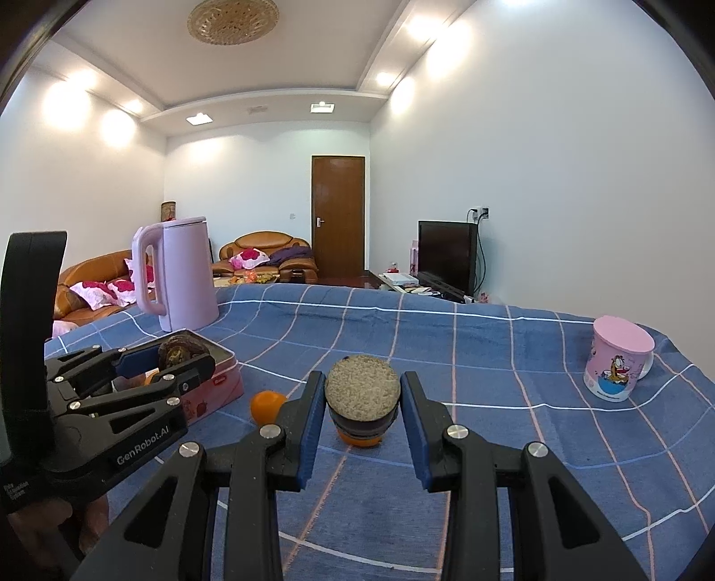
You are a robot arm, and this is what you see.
The camera is separated from the cut fruit @ 362,393 by 0.12 meters.
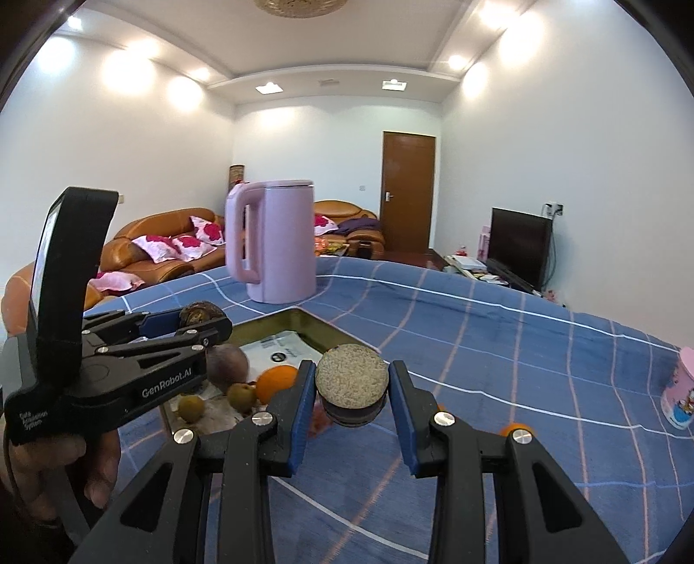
The camera is separated from the bench @ 499,369 by 0.29 meters.
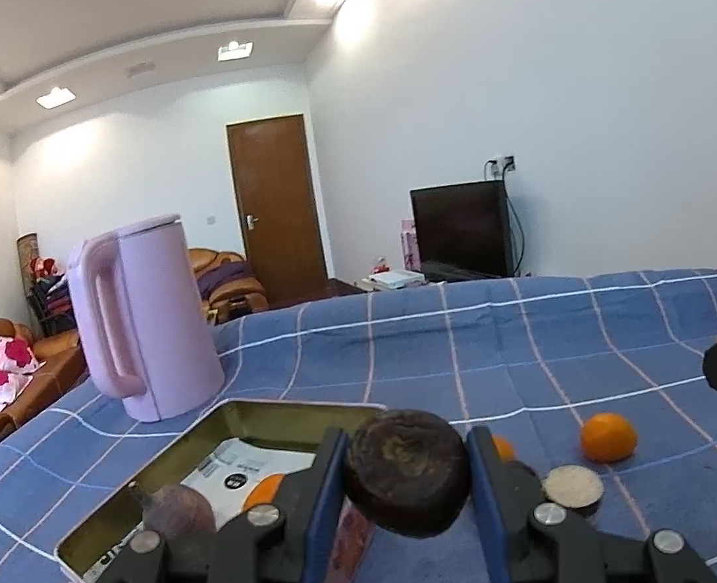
The camera is separated from the halved fruit @ 573,486 by 0.17 meters.
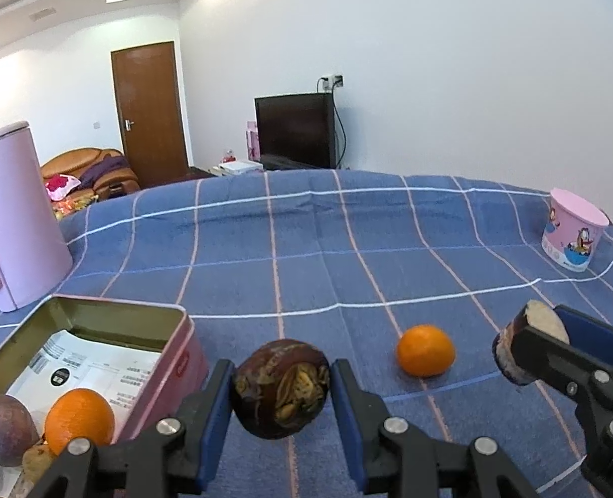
The camera is separated from the pink tin @ 110,308 by 0.18 meters.
